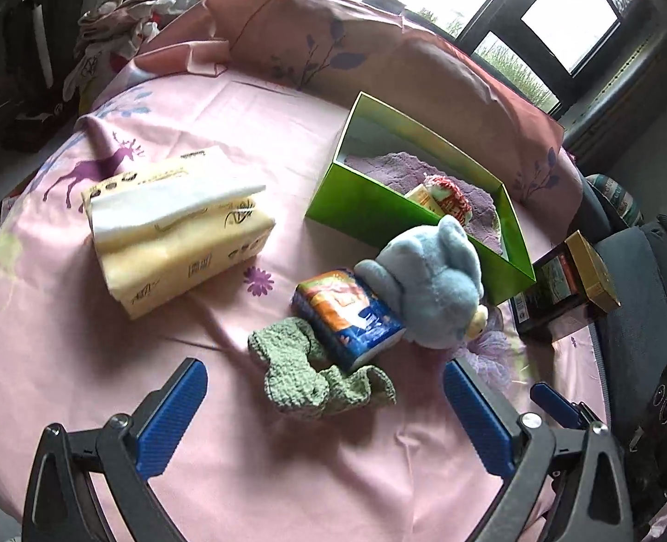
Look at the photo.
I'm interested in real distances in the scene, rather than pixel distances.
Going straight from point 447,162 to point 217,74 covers 39.1 cm.
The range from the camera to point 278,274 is 23.0 cm.
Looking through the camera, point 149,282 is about 13.6 cm away.
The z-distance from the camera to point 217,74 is 34.6 cm.
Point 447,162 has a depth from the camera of 38.8 cm.
